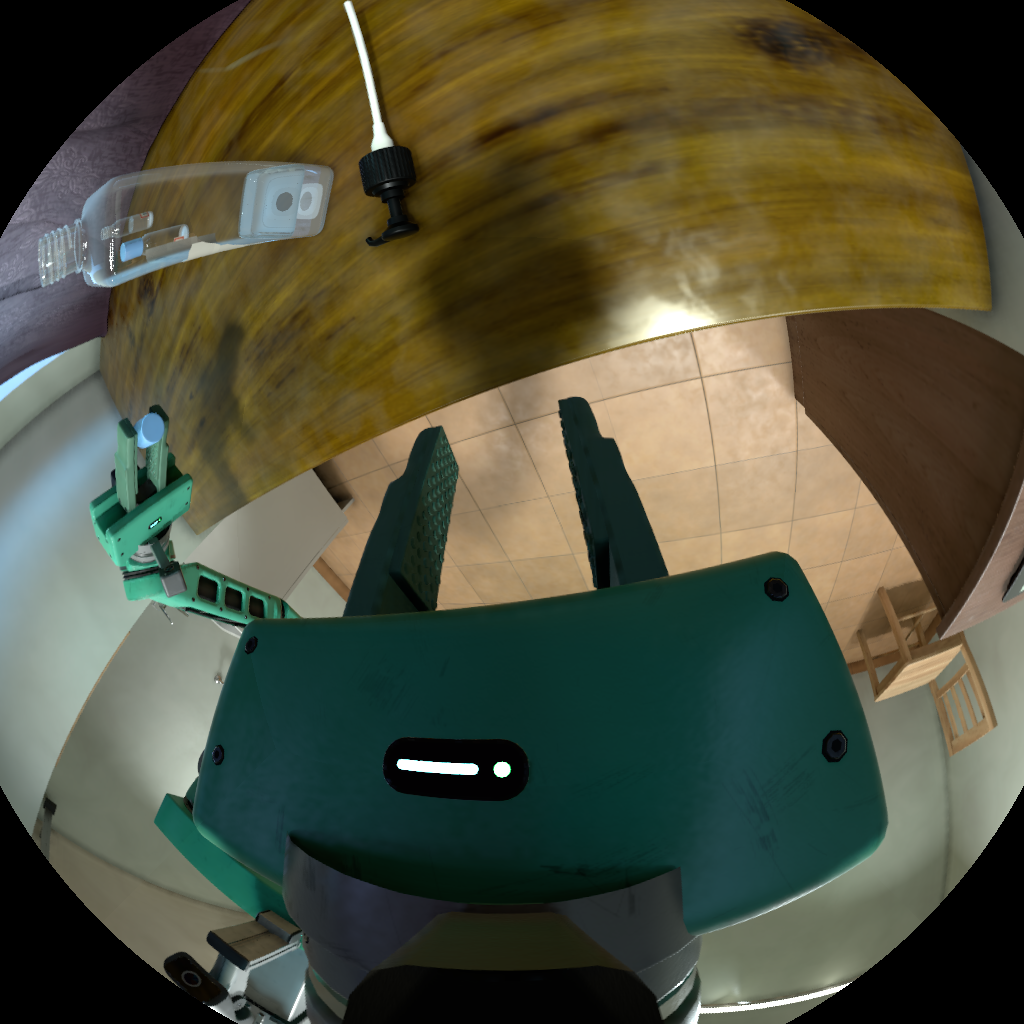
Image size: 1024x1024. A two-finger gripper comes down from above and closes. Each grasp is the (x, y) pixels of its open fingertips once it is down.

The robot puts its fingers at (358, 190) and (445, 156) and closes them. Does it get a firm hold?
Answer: Yes

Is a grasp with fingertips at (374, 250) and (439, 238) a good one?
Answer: No

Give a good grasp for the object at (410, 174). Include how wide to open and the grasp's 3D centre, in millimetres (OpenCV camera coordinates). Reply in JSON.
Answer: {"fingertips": [[369, 206], [435, 186]], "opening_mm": 54, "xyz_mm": [-75, -212, 158]}

